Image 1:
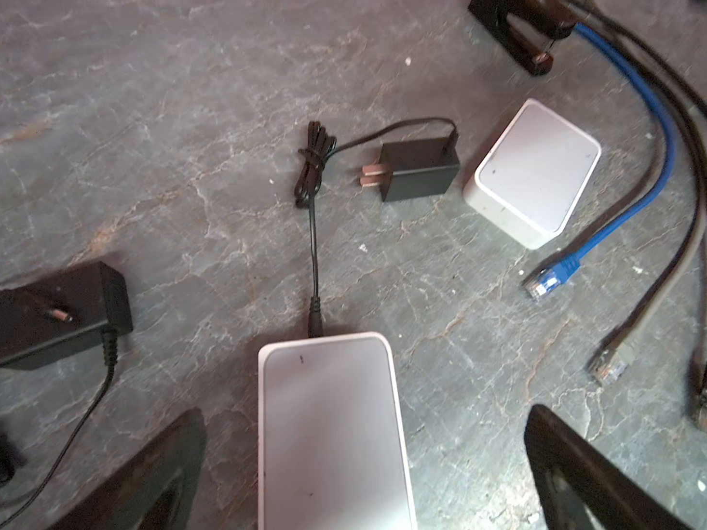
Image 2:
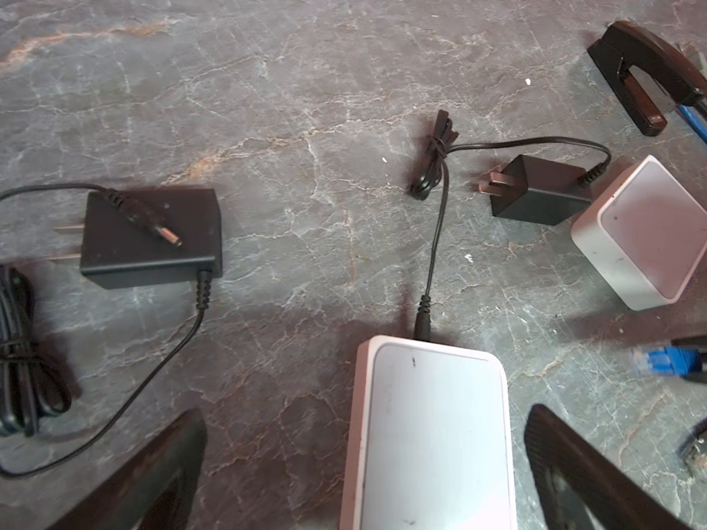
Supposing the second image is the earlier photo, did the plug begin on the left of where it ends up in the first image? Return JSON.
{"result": "no"}
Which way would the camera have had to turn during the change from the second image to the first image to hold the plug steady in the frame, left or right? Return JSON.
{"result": "left"}
